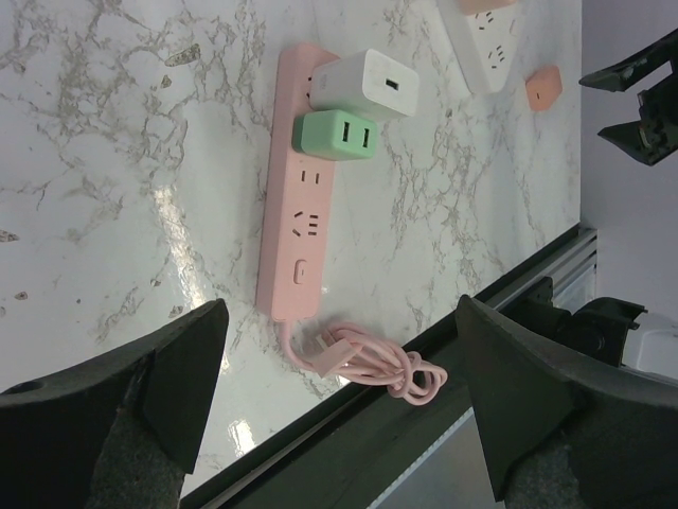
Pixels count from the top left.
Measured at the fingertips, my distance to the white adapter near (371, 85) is 0.169 m.
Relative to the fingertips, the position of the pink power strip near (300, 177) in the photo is higher.
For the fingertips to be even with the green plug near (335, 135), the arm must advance 0.145 m.
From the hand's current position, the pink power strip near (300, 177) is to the left.
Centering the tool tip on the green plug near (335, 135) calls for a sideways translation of 0.004 m to the left.
